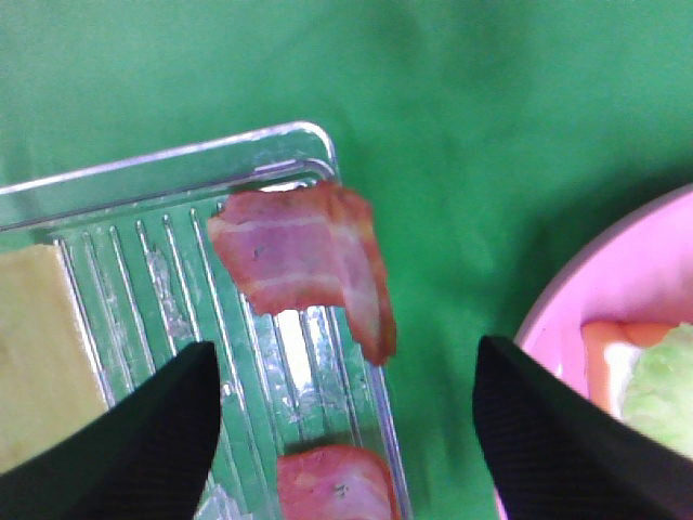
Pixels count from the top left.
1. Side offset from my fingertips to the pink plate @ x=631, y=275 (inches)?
4.4 in right
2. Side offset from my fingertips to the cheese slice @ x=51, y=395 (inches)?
4.3 in left
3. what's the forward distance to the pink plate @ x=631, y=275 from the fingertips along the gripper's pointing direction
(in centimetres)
8.3 cm
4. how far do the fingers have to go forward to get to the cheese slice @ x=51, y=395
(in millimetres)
67 mm
